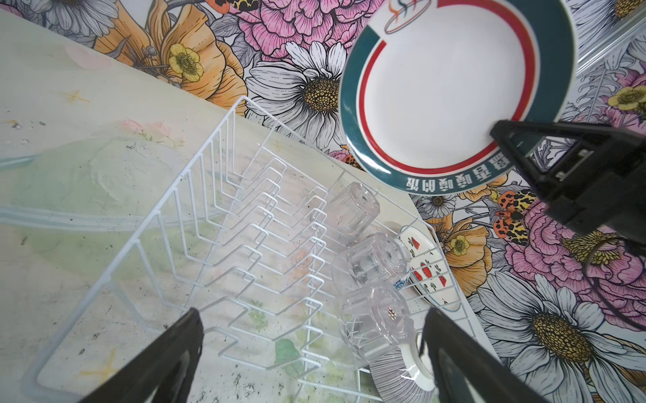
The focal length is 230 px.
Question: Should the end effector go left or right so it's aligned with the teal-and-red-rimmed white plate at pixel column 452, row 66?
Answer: right

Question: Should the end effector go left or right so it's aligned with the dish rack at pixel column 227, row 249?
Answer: left

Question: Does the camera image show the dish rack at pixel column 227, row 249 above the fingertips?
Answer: yes

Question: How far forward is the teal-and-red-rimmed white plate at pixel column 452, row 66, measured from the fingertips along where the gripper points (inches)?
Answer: 7.3

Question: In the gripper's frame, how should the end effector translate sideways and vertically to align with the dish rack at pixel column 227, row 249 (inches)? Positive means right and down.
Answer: (-4.6, 4.5)

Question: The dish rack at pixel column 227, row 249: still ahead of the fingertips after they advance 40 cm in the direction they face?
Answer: no

